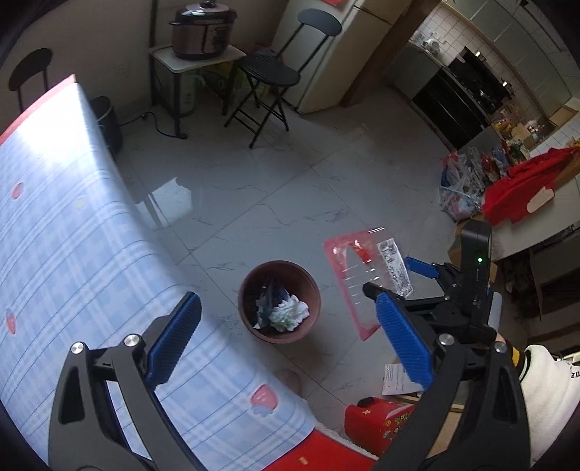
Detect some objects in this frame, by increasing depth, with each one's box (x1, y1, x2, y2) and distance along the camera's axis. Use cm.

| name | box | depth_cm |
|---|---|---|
| crumpled white tissue | [269, 295, 309, 332] | 69.1 |
| brown trash bin | [238, 260, 321, 344] | 74.8 |
| black folding chair | [224, 9, 342, 149] | 81.2 |

